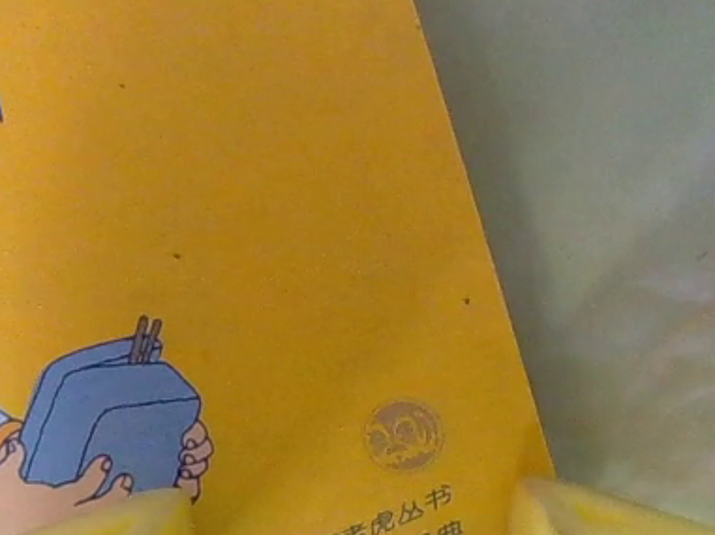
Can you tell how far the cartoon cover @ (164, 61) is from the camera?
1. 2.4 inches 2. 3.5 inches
2. 3.5 inches

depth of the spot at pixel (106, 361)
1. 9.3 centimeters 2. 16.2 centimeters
1. 9.3 centimeters

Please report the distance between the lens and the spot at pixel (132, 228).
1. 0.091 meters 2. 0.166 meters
1. 0.091 meters

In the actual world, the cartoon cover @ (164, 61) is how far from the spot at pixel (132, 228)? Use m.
0.021 meters

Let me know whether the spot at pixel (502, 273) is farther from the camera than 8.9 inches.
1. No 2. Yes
1. No

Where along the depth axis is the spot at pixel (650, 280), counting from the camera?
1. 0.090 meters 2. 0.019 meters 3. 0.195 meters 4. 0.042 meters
1. 0.090 meters

